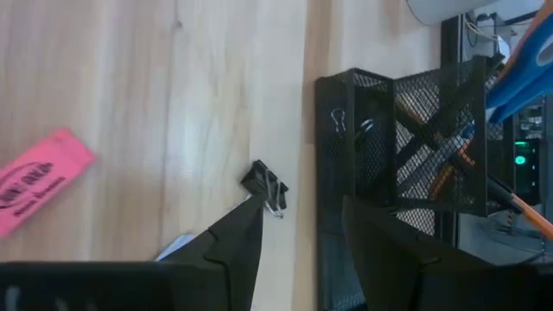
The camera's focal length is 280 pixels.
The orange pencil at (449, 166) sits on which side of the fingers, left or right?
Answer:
Right
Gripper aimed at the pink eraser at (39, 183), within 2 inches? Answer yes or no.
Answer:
No
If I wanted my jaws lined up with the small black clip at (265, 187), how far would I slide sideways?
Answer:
0.7 inches left
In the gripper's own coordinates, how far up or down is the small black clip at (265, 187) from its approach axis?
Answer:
1.0 inches down
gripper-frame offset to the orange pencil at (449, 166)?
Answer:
4.5 inches right, 0.9 inches down, 3.6 inches forward
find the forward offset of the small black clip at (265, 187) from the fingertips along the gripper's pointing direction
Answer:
2.6 inches
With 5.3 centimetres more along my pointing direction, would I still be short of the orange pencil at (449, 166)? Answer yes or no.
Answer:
Yes
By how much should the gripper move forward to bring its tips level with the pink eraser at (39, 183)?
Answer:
0.5 inches
